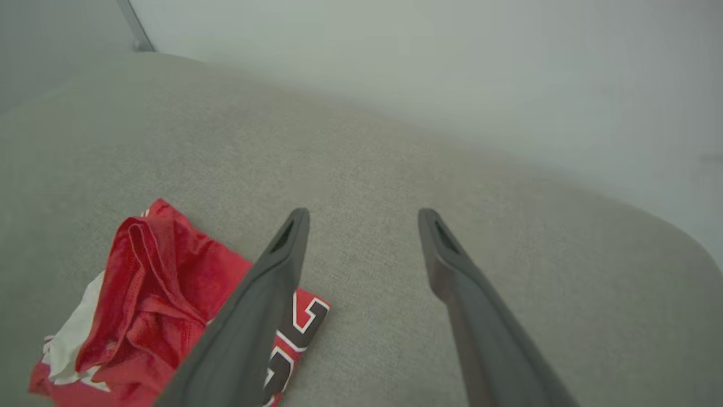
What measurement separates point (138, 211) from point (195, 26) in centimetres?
68.5

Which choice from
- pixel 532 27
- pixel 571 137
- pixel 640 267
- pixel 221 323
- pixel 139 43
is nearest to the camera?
pixel 221 323

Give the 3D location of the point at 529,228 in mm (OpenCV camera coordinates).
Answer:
(200, 32, 323)

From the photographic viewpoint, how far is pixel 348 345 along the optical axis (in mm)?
238

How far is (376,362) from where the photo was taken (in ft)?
0.761

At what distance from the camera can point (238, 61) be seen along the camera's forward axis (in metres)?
0.761

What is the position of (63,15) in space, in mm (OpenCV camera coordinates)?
(-781, -487, 673)

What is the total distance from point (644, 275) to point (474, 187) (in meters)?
0.208

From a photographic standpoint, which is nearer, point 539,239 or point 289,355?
point 289,355

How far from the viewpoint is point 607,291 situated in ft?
0.918

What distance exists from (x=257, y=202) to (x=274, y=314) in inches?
10.55

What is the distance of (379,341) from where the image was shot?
241 mm

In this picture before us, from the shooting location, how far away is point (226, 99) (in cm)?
45.8

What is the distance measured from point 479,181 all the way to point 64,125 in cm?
61.5

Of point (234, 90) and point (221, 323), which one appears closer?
point (221, 323)

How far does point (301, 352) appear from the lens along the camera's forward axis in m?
0.212

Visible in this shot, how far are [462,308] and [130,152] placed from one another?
1.493 ft

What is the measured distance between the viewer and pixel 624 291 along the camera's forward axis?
0.925 ft

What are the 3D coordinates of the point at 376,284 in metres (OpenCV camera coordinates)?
(0.016, 0.081, 0.269)

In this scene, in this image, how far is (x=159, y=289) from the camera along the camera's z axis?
20.5cm

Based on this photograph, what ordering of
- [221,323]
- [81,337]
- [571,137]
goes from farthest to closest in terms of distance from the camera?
[571,137] → [81,337] → [221,323]

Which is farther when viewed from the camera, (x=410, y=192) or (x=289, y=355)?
(x=410, y=192)

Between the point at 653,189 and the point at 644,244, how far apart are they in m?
0.258
